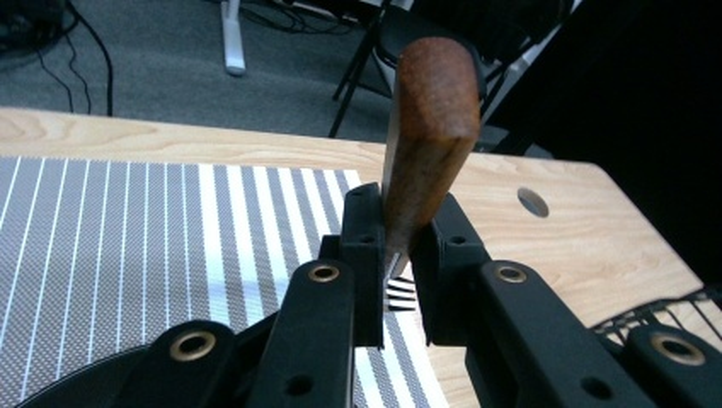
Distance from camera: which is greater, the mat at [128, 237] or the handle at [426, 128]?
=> Probably the mat.
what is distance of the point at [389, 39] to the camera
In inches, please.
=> Around 41.5 inches.
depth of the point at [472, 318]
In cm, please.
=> It's 7.4 centimetres away.
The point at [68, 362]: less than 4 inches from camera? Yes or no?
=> No
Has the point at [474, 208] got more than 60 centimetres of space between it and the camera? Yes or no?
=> No
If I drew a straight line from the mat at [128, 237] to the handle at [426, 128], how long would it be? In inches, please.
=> approx 10.1 inches
